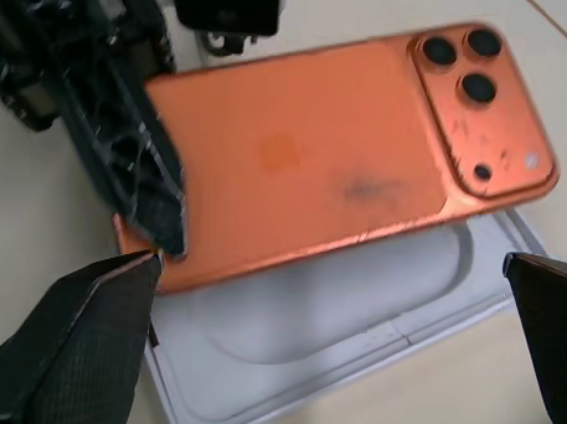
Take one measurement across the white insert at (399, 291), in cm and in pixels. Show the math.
Actual size ≈ 17.8 cm
Edge pixels: (156, 383), (536, 240)
Apparent size = √((536 − 156)² + (383 − 240)²) = 406 px
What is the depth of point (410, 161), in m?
0.16
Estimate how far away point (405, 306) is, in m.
0.20
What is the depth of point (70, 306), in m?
0.07
